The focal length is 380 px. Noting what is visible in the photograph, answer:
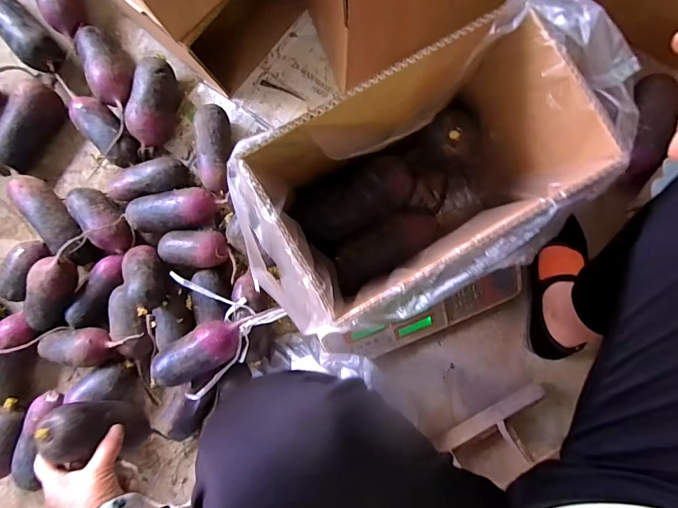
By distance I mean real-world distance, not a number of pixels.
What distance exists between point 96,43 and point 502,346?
793 mm

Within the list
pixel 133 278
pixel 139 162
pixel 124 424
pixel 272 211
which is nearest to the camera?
pixel 272 211

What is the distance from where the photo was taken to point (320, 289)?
276 mm

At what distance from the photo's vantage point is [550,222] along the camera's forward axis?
0.275 m

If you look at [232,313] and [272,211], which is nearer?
[272,211]

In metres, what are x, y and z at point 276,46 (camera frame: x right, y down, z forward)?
(-0.100, -0.335, 0.647)

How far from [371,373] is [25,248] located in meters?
0.545

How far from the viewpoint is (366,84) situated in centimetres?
29.2

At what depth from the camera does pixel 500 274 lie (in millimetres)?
579

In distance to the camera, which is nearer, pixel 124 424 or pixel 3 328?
pixel 124 424

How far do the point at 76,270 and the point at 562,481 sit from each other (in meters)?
0.680

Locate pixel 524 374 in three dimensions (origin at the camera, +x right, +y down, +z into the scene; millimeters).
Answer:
(305, 199, 611)

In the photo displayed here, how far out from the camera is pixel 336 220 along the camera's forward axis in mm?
410

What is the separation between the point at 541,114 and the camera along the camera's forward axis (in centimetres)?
33.5

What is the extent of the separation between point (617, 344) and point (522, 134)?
0.204 m

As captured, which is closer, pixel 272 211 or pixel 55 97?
pixel 272 211

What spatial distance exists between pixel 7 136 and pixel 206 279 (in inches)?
14.21

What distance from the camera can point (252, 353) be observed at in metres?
0.559

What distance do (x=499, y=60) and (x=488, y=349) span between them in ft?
1.459

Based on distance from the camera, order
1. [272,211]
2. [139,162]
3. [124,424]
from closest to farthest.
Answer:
1. [272,211]
2. [124,424]
3. [139,162]

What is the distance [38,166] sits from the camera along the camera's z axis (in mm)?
639

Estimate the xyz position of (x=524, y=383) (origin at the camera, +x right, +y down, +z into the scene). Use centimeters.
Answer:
(30.4, 21.2, 60.8)

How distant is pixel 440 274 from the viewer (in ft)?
0.909
